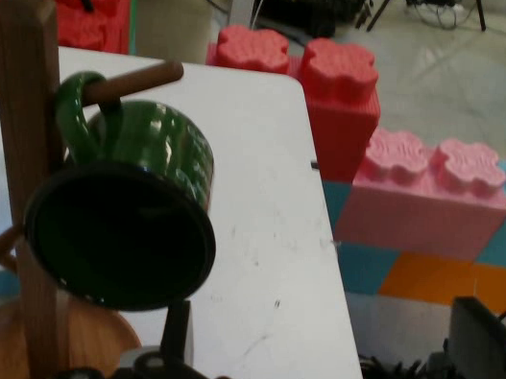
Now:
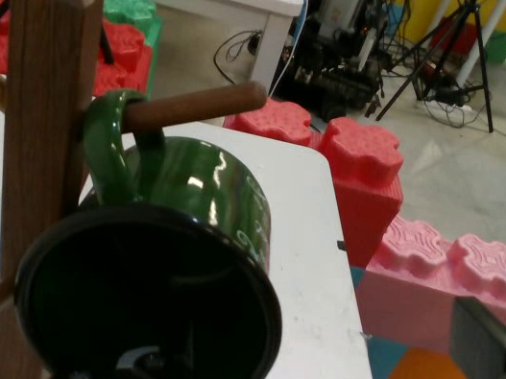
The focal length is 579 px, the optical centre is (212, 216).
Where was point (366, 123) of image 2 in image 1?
[355, 35]
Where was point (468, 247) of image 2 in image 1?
[449, 151]
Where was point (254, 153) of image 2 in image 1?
[232, 87]
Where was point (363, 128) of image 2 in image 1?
[339, 48]
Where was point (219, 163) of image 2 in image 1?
[164, 121]
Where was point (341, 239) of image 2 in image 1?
[314, 159]
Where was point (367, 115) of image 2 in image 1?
[357, 26]
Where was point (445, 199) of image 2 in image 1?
[437, 104]
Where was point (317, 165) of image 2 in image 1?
[291, 92]
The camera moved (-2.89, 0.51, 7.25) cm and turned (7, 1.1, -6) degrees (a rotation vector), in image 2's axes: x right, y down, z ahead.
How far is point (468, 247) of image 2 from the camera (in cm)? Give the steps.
In image 1: (449, 151)
Lens distortion: small
Without the rotation = (449, 151) rotated by (-7, -1.1, 6) degrees = (437, 246)
Shift in x = 437 − 468 = -31 px
Pixels from centre = 437 − 212 = 225 px
Depth = (focal length × move right − pixels from centre × move ahead) / shift = (579 × (-2.89) − 225 × 7.25) / (-31) = (-1673.31 − 1631.25) / (-31) = -3304.56 / (-31) = 106.6 cm
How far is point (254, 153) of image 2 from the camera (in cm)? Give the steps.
In image 1: (232, 87)
Lens distortion: small
Without the rotation = (232, 87) rotated by (-7, -1.1, 6) degrees = (230, 162)
Shift in x = 230 − 254 = -24 px
Pixels from centre = 230 − 212 = 18 px
Depth = (focal length × move right − pixels from centre × move ahead) / shift = (579 × (-2.89) − 18 × 7.25) / (-24) = (-1673.31 − 130.5) / (-24) = -1803.81 / (-24) = 75.2 cm
